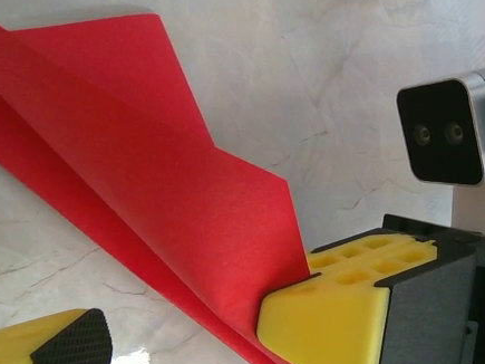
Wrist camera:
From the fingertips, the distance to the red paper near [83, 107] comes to 0.078 meters.
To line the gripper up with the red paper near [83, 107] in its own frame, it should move 0.057 meters left and 0.036 meters up.
